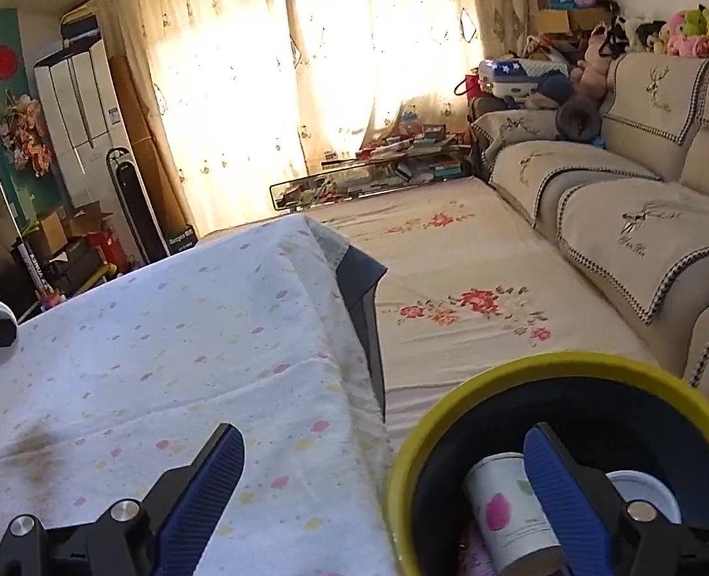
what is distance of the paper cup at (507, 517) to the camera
Roughly 23.1 centimeters.

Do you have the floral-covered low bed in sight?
Yep.

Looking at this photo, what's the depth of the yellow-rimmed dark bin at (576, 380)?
Roughly 25.7 centimeters.

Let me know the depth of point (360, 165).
Roughly 243.8 centimeters.

